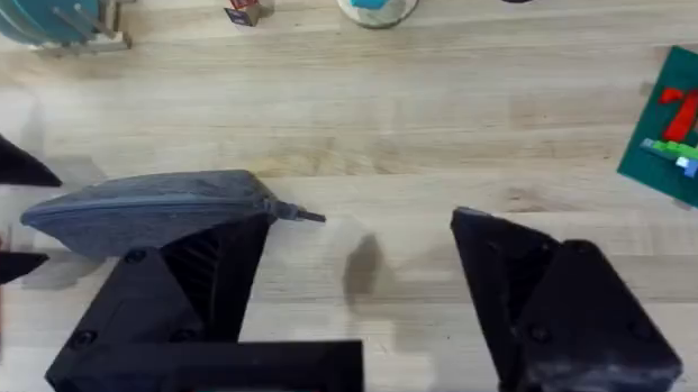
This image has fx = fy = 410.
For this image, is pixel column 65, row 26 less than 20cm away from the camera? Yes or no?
No
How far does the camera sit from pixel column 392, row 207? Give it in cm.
43.9
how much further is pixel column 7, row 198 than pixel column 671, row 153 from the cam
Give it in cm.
10.1
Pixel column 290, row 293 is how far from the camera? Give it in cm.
43.3
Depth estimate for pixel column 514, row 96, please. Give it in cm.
44.9
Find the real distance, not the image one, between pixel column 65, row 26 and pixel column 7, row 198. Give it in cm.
21.6
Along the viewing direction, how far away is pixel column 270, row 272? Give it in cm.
44.0
